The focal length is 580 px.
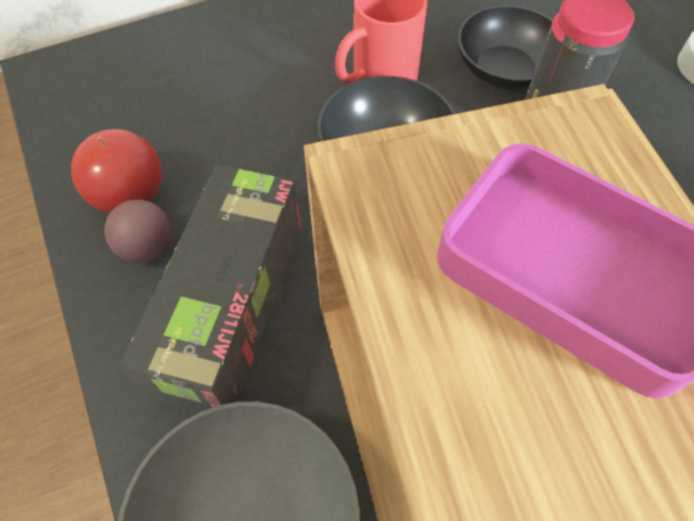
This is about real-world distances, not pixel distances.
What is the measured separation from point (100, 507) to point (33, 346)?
44.3 cm

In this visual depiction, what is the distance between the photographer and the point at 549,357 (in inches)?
10.44

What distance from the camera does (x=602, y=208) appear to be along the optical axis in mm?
297

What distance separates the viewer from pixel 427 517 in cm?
23.2

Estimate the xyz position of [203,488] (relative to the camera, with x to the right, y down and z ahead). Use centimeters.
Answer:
(-10.8, 17.2, 43.5)

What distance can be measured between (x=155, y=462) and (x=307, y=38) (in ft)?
1.665

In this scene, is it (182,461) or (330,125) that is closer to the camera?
(182,461)

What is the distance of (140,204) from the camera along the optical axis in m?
0.509

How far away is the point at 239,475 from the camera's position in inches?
17.36

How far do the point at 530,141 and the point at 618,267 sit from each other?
0.089 meters

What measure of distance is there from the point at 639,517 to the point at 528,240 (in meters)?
0.131

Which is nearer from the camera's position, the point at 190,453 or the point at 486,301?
the point at 486,301

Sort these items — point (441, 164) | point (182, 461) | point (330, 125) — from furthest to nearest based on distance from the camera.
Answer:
point (330, 125) → point (182, 461) → point (441, 164)

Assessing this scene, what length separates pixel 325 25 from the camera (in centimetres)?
70.8

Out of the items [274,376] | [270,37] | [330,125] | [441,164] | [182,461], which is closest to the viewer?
[441,164]

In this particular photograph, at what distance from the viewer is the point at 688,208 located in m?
0.306

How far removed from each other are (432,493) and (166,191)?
0.440 m

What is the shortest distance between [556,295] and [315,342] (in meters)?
0.263

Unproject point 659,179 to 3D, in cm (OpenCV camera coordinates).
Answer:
(17.1, -4.4, 31.6)

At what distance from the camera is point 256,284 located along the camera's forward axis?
1.483ft

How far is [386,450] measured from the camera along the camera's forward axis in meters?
0.446

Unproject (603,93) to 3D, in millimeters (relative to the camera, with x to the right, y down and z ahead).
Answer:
(155, -100, 348)
